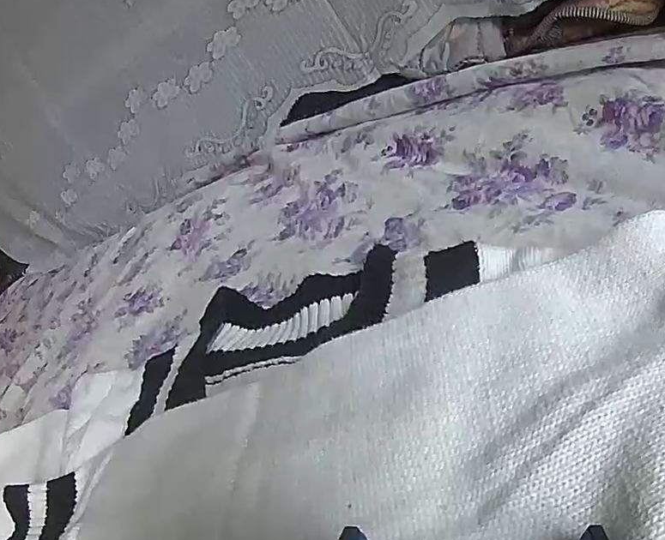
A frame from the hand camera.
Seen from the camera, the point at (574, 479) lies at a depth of 4.4 inches.
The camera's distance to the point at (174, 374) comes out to 11.6 inches.
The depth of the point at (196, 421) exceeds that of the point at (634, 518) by 5.2 inches.
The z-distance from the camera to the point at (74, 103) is 30.8 inches.
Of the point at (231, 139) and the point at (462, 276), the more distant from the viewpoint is the point at (231, 139).
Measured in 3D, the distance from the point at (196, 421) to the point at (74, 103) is 30.1 inches.
